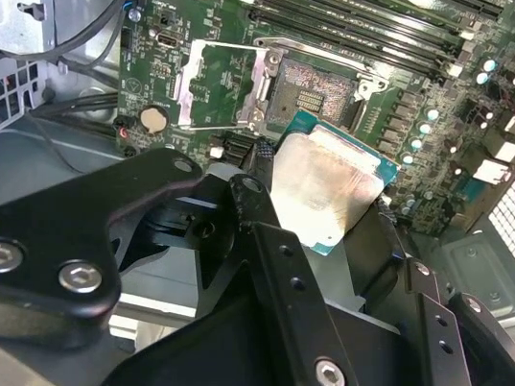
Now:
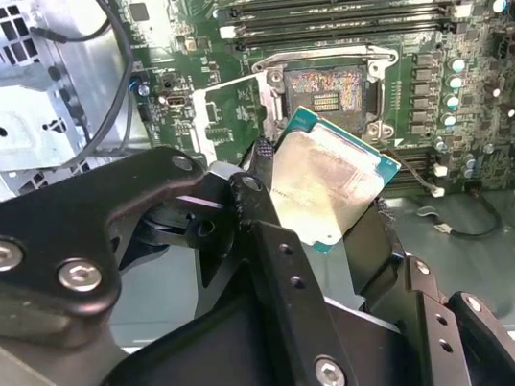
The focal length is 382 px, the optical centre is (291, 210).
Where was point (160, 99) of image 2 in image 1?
[150, 32]
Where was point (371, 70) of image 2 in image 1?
[360, 89]
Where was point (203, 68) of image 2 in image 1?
[206, 20]
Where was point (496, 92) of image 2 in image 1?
[452, 149]
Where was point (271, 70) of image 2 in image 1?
[272, 51]
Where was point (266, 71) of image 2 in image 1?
[267, 49]
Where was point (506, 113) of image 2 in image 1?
[453, 170]
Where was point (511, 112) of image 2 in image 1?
[458, 171]
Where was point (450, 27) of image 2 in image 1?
[439, 79]
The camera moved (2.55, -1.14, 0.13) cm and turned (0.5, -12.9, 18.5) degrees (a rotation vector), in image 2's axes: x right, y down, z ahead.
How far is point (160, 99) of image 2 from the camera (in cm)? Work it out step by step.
Match in image 1: (150, 32)
Lens distortion: small
With the camera's turn undone = (150, 32) rotated by (-0.5, 12.9, -18.5) degrees = (196, 85)
Shift in x = 196 - 160 = 36 px
Pixels from centre = 196 - 291 = -95 px
Depth = (focal length × move right - pixels from centre × move ahead) / shift = (382 × 2.55 - (-95) × 0.13) / 36 = (974.1 - (-12.35)) / 36 = 986.45 / 36 = 27.4 cm
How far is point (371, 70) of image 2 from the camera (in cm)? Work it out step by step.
Match in image 1: (360, 89)
Lens distortion: small
With the camera's turn undone = (360, 89) rotated by (-0.5, 12.9, -18.5) degrees = (407, 55)
Shift in x = 407 - 371 = 36 px
Pixels from centre = 407 - 291 = 116 px
Depth = (focal length × move right - pixels from centre × move ahead) / shift = (382 × 2.55 - 116 × 0.13) / 36 = (974.1 - 15.08) / 36 = 959.02 / 36 = 26.6 cm
